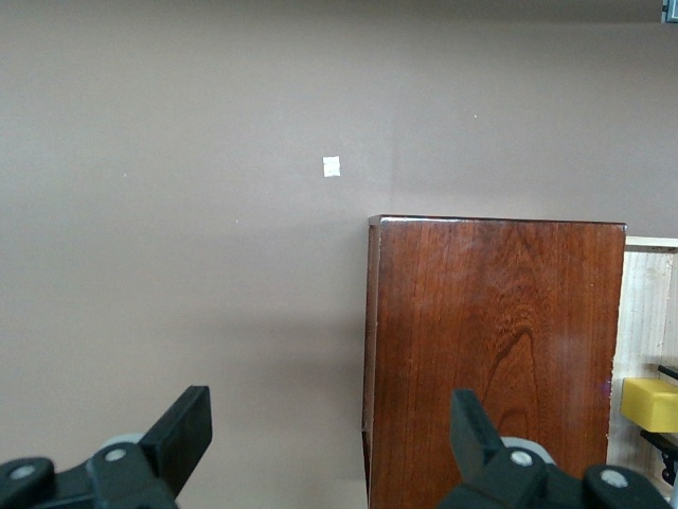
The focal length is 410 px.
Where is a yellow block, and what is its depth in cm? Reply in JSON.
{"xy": [648, 398], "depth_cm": 49.9}
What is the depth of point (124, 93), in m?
0.615
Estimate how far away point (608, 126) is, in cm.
62.0
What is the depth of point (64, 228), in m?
0.632
